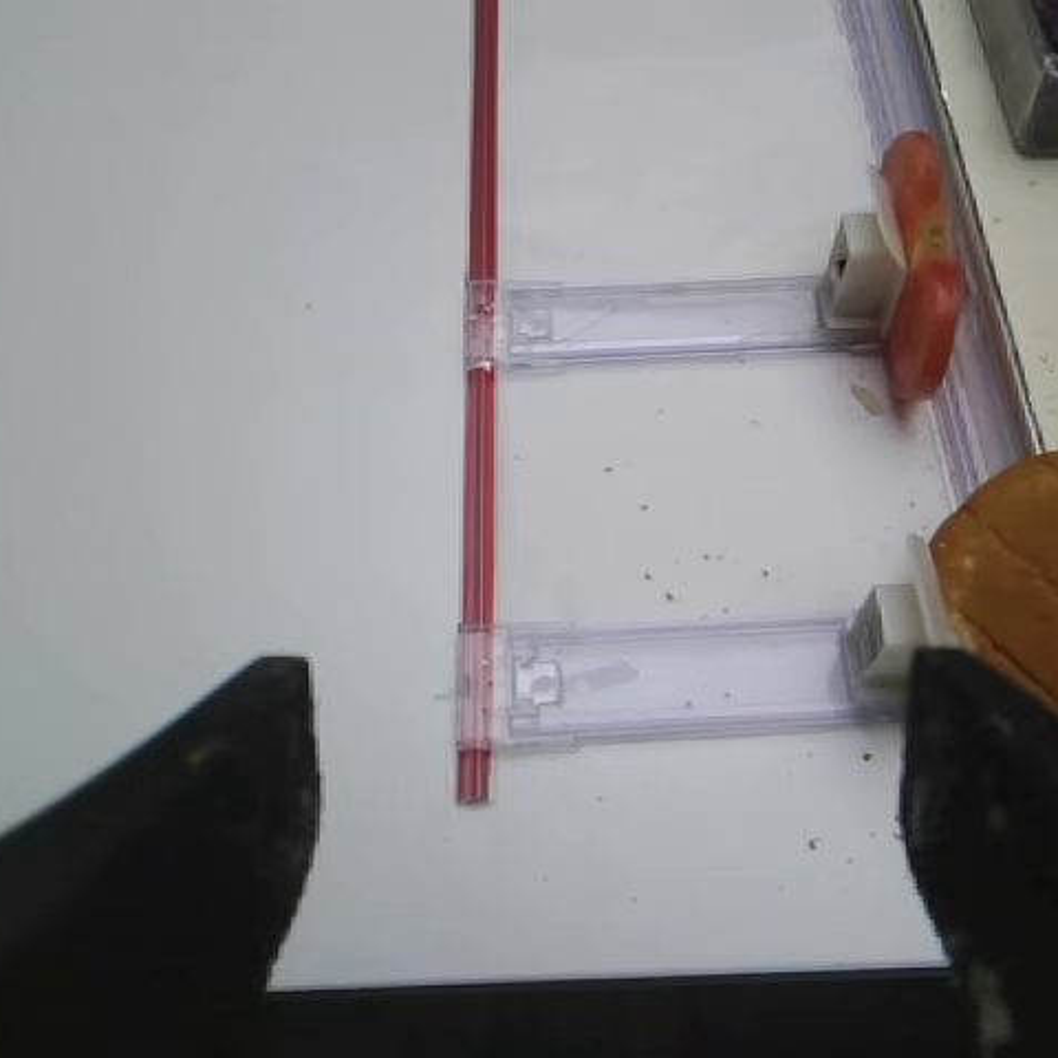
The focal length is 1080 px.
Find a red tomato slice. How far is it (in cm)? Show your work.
Position in the image: (933, 296)
Edge pixels: (906, 399), (939, 260)
Size in pixels = sqrt((939 - 906)^2 + (399 - 260)^2) = 143 px
Real size: about 4.6 cm
Depth = focal length * real size / size in pixels = 1080 * 4.6 / 143 = 34.7 cm
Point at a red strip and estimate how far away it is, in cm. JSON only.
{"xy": [477, 761], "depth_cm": 32.7}
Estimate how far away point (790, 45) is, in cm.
47.7
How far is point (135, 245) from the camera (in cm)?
42.8
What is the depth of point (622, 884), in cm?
31.0
